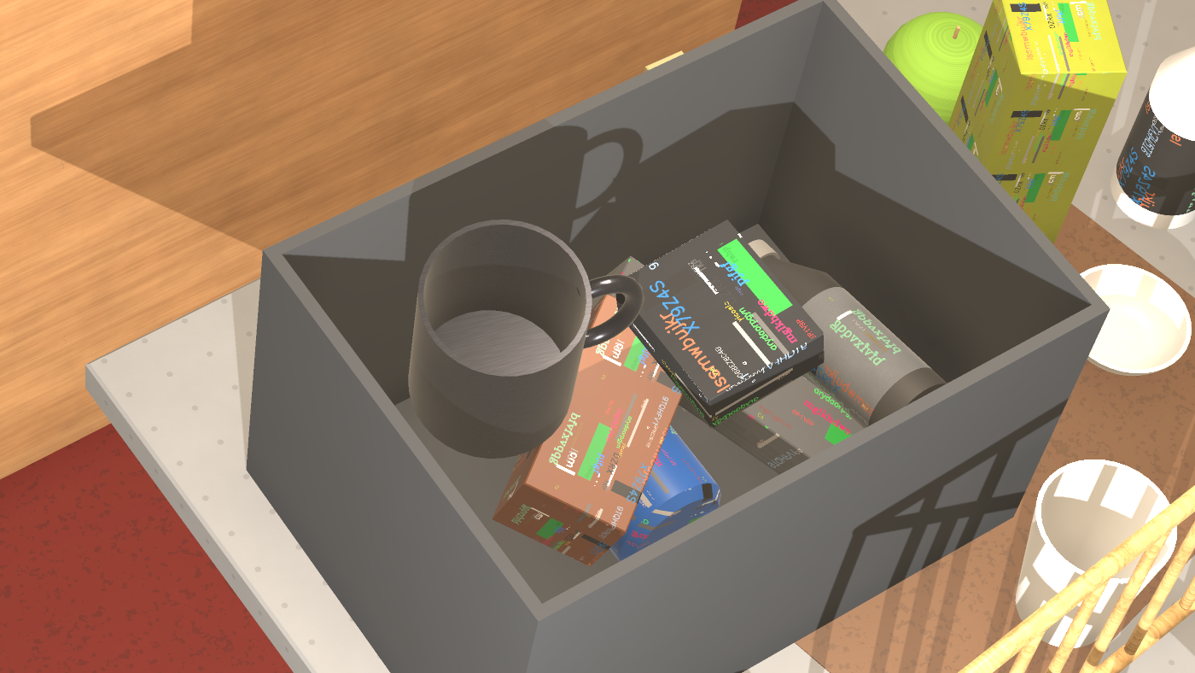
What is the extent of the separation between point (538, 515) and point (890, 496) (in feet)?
0.639

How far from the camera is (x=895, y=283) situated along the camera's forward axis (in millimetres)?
1871

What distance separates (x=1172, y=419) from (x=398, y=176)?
0.819m

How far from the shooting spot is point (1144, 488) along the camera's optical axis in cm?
179.7

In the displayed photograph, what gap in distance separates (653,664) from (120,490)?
36.46 inches

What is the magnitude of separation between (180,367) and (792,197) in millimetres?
389

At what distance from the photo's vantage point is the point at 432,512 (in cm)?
160.8

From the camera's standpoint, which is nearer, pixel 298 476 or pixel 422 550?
pixel 422 550

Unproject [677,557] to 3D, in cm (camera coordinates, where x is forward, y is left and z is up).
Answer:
(159.7, -4.1, -11.3)

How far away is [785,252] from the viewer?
1.968 metres

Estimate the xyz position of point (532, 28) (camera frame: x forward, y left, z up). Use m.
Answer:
(2.505, 0.052, 0.246)

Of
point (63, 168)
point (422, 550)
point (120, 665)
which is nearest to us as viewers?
point (422, 550)

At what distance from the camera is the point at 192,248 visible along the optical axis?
2434mm

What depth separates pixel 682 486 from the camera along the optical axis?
1778mm

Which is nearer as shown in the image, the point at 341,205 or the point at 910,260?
the point at 910,260

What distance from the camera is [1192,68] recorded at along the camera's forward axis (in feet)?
6.340

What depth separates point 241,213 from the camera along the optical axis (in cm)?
244.0

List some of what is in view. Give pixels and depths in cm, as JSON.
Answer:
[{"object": "mug", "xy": [504, 324], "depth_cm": 173.3}]
